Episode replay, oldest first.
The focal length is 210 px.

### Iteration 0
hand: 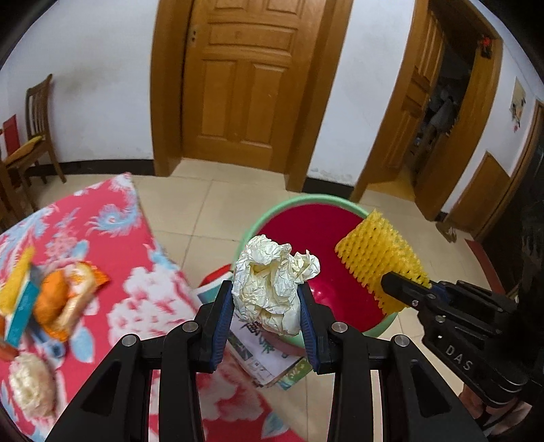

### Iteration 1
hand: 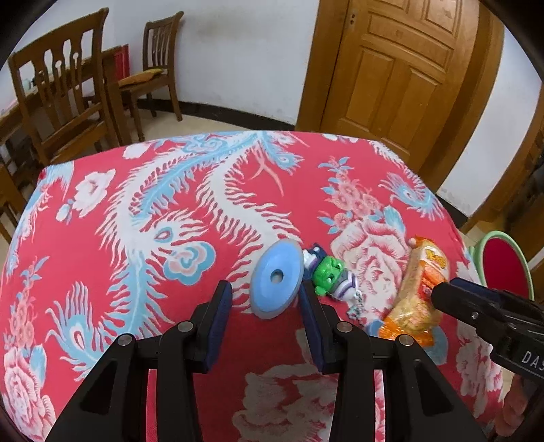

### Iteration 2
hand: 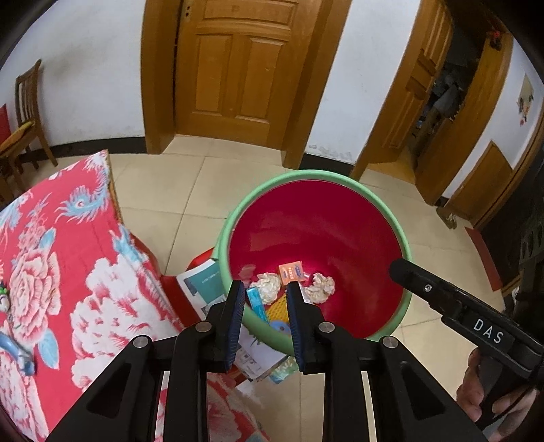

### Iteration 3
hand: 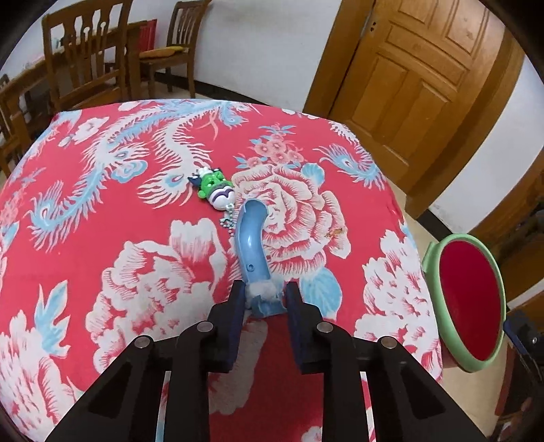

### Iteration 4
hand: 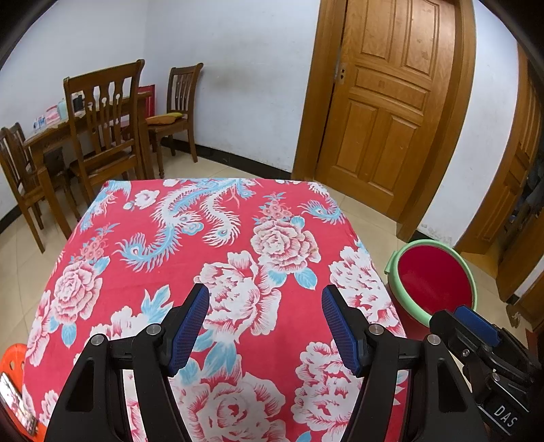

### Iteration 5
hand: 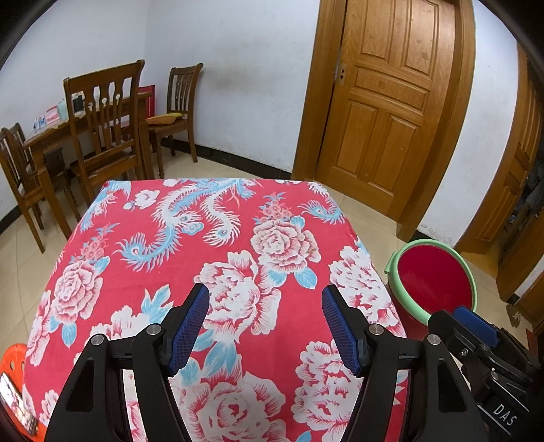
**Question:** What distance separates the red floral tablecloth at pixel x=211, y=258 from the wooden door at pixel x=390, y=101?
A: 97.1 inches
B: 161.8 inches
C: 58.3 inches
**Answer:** C

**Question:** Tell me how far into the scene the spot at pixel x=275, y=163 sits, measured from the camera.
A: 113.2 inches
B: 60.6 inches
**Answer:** B

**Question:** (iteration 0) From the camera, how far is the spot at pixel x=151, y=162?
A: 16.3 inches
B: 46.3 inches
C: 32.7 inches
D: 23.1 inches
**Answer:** B

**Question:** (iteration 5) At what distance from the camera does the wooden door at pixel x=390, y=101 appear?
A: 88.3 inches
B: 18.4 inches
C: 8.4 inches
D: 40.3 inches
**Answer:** D

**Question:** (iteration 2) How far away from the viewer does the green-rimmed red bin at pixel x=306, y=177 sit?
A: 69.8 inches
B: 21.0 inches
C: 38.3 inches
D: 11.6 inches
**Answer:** D

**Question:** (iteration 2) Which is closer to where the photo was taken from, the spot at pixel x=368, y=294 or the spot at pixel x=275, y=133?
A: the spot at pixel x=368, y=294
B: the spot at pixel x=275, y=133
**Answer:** A

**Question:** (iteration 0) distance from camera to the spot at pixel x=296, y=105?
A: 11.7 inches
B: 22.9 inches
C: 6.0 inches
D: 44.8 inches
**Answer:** D

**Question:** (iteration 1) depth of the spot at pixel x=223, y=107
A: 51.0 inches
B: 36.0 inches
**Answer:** A

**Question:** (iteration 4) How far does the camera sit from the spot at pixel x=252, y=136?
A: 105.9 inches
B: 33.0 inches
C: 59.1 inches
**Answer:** C

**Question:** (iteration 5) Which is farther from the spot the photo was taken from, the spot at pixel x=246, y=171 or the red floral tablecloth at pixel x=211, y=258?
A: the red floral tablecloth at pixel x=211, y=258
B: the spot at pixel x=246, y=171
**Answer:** B

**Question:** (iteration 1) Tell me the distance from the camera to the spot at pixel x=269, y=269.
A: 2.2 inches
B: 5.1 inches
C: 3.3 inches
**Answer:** B

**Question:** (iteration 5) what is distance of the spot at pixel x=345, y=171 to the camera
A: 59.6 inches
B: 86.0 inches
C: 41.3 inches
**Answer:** A

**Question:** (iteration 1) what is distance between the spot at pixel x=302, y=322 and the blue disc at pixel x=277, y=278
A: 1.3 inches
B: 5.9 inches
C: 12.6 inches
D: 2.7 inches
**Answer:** A

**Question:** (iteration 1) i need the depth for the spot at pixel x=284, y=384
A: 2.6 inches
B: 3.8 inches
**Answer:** B

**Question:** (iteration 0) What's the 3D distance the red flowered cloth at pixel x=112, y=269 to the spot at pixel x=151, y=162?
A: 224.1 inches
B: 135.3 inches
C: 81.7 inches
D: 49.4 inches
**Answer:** D

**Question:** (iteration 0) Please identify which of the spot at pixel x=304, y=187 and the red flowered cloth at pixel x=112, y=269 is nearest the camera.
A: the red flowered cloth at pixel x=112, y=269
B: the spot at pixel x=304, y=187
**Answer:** A

